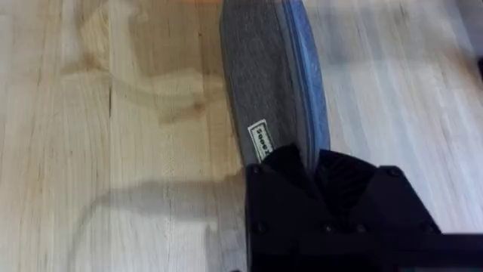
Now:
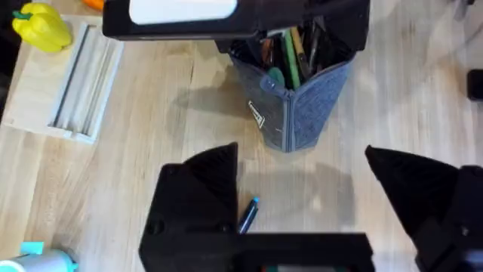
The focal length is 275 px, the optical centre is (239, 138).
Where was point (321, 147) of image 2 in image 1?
hidden
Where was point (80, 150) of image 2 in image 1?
out of view
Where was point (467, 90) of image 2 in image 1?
[481, 81]
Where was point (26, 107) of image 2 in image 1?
out of view
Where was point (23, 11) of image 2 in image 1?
out of view
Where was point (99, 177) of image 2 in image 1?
out of view
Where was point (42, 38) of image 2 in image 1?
out of view
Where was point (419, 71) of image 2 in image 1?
[426, 65]
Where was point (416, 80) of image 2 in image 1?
[426, 77]
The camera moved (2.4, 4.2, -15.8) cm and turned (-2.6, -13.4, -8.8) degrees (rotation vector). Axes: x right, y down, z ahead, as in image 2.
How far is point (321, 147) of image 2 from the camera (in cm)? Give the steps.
Match in image 1: hidden, so can't triangulate
Depth by eye ≈ 40.0 cm
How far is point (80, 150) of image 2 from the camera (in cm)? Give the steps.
Match in image 1: out of view, so can't triangulate
Depth by eye ≈ 43.9 cm
